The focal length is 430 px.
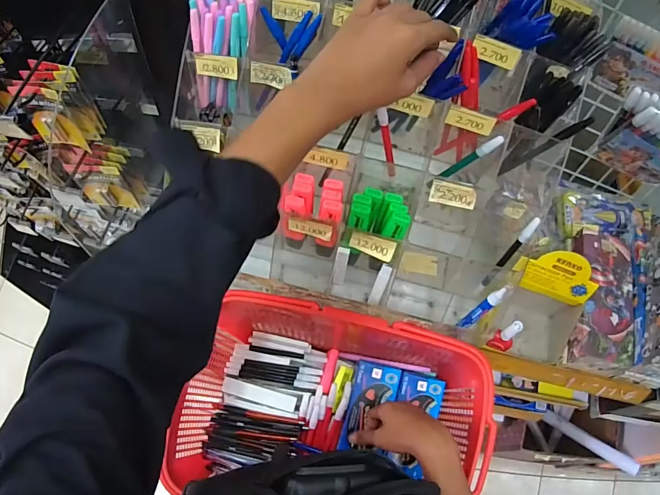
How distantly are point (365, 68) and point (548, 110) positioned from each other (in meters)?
0.232

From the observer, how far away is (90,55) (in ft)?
1.535

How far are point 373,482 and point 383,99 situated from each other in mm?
338

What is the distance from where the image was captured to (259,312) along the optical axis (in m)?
0.661

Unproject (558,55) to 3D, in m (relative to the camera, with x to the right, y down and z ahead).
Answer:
(0.244, -0.211, 0.384)

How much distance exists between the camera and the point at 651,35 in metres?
0.377

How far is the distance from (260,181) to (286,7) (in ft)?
0.785

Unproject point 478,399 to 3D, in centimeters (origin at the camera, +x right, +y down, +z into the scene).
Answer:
(19.0, 19.1, 50.1)

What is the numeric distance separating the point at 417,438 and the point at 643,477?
1532mm

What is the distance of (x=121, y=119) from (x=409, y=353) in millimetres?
540

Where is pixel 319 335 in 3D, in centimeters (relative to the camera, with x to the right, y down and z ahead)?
(-1.6, 13.8, 66.5)

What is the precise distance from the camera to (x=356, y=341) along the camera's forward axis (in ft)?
2.156

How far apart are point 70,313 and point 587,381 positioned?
2.085ft

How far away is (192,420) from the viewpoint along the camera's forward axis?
0.579m

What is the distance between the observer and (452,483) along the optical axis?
42.3 centimetres

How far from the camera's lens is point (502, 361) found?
0.541m

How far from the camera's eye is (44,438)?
0.180 metres

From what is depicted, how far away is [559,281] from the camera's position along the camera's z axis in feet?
1.619
